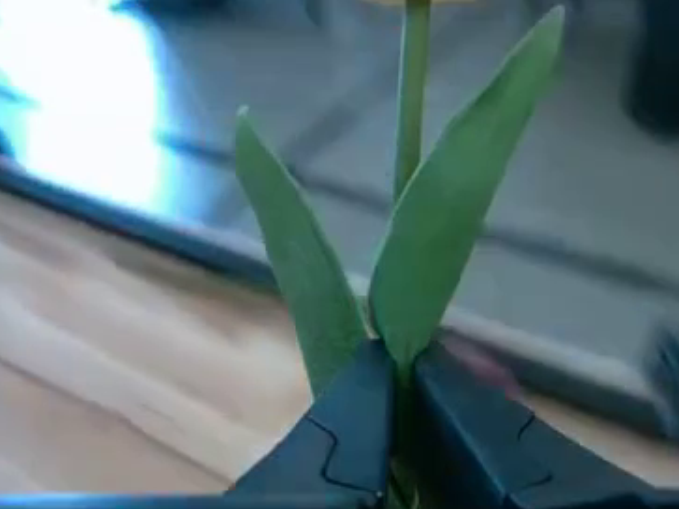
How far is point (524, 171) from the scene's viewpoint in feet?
6.534

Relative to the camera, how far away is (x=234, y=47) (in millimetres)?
2970

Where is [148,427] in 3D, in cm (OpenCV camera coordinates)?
(-11.7, 10.6, 37.2)

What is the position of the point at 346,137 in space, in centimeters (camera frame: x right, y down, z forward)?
(2.8, -41.9, 218.6)

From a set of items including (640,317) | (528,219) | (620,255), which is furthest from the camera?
(528,219)

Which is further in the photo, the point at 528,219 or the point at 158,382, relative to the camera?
the point at 528,219

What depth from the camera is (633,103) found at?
208.7 centimetres

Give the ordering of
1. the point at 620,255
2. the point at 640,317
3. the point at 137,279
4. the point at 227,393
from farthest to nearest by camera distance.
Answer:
1. the point at 620,255
2. the point at 640,317
3. the point at 137,279
4. the point at 227,393

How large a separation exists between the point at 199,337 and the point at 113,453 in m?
0.097

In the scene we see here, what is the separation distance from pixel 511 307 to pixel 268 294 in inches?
47.10

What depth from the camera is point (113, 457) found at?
35.8 cm

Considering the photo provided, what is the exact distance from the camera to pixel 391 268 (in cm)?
10.7

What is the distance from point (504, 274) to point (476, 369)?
51.96 inches

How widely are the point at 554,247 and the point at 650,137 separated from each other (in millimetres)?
709

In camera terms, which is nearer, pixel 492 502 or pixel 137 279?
pixel 492 502

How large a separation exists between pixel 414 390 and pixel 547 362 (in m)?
0.294

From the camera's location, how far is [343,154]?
2096mm

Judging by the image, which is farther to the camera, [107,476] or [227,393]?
[227,393]

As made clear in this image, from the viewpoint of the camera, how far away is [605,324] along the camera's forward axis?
1465 millimetres

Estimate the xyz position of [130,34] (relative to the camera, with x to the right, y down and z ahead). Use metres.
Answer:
(-1.117, -1.173, 3.269)

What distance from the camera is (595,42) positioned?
2.672 m

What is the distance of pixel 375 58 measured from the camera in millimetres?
2709

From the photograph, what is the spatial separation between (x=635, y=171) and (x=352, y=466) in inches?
83.04
